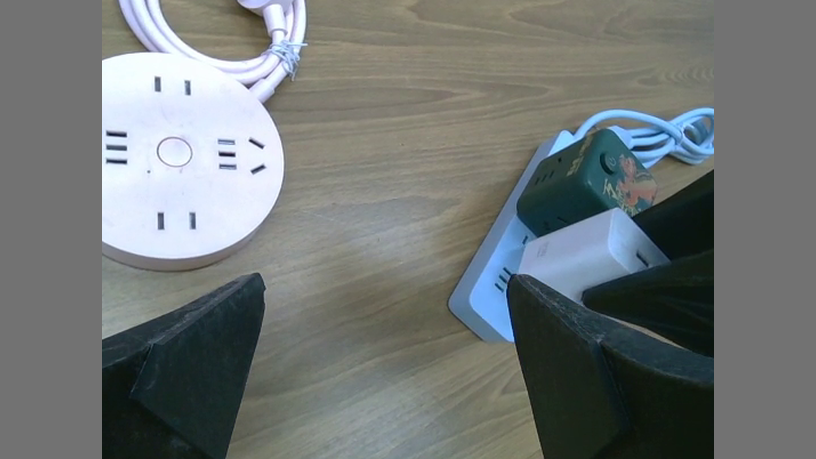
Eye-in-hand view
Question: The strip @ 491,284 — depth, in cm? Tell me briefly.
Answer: It's about 27.2 centimeters away.

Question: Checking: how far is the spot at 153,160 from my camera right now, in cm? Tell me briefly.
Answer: Depth: 19.6 centimeters.

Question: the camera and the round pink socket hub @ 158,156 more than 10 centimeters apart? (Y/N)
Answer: Y.

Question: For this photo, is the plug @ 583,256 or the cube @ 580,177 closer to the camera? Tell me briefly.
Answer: Should be the plug.

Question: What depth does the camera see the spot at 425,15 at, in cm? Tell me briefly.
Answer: It's about 34.3 centimeters away.

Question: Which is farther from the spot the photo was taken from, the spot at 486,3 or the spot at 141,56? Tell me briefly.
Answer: It's the spot at 486,3.

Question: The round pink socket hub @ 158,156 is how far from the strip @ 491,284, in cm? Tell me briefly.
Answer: They're about 19.1 centimeters apart.

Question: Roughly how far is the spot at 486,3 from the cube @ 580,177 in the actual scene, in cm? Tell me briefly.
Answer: Just about 21.0 centimeters.

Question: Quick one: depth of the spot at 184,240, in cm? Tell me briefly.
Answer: About 19.5 centimeters.

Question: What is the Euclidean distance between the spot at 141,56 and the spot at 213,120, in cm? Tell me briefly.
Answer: Looks like 4.2 centimeters.

